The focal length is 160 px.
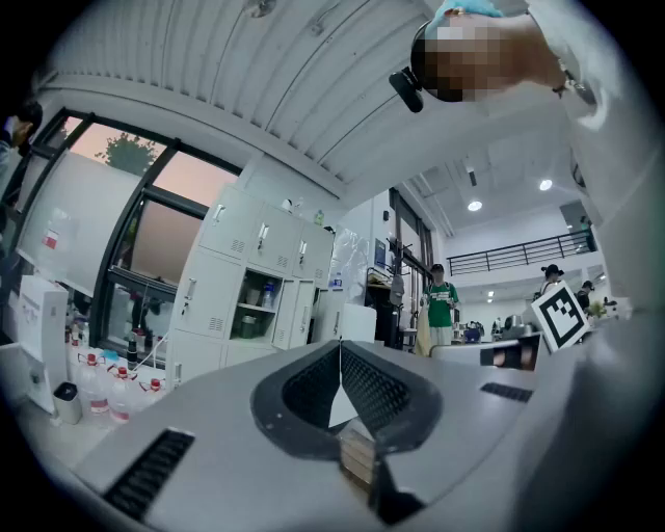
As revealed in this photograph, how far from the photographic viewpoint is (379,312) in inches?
61.09

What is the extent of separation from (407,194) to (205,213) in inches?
191.81

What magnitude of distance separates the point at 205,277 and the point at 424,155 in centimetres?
195.5

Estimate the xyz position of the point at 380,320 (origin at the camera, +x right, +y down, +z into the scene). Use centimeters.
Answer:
(47.7, 56.2, 152.4)

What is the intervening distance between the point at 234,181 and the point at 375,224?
2134 mm

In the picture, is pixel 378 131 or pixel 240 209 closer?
pixel 240 209

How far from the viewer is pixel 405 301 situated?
3.498 metres

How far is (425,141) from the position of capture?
42.48 inches

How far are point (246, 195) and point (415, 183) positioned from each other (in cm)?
483.6

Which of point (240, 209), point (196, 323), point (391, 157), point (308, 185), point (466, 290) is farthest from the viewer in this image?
point (466, 290)

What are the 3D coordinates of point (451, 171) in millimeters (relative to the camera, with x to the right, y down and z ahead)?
(3366, -2701, 3489)

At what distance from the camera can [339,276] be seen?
4.015ft

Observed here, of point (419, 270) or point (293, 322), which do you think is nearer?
point (293, 322)

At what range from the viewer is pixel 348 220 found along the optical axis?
7.011ft

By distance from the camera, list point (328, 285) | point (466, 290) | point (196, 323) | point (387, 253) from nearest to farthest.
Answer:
point (196, 323)
point (328, 285)
point (387, 253)
point (466, 290)

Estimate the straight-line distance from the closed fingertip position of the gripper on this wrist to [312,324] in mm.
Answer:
1054

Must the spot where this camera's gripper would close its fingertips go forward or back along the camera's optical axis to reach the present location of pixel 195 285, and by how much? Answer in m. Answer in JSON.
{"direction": "forward", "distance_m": 0.543}

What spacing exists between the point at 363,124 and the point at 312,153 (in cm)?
68.9

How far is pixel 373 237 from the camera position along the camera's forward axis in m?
2.429

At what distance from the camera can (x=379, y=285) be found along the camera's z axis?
1949 millimetres

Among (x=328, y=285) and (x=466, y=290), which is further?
(x=466, y=290)

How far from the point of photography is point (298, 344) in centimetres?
77.5

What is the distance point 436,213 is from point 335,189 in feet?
16.382

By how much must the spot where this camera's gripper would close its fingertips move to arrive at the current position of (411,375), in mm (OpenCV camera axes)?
(27, -5, -53)

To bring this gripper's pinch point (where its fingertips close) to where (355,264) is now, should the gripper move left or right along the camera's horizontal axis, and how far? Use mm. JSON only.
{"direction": "right", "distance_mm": 192}

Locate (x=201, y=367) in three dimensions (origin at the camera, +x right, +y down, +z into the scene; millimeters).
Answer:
(-694, 531, 586)

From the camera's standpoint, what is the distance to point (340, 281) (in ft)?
3.936
